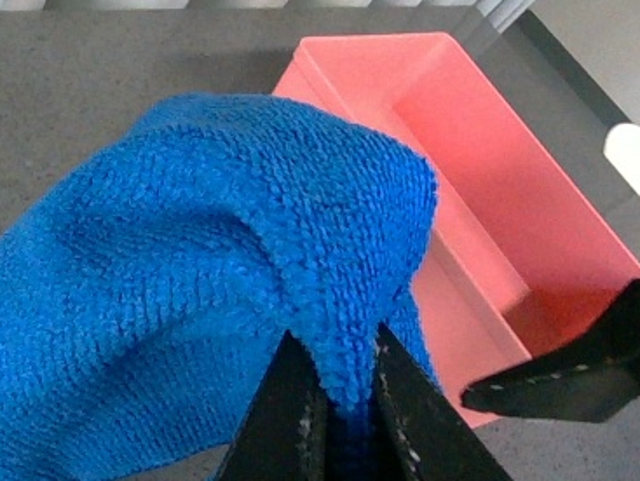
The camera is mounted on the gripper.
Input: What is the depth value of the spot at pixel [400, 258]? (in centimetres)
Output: roughly 10.2 centimetres
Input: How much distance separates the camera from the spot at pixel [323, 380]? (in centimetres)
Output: roughly 8.3 centimetres
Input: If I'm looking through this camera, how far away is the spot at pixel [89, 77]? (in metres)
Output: roughly 0.549 metres
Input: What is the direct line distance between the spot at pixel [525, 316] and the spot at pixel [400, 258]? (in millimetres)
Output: roughly 601 millimetres
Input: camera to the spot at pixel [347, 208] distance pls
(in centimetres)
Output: roughly 9.6 centimetres
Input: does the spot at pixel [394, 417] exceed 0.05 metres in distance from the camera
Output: yes
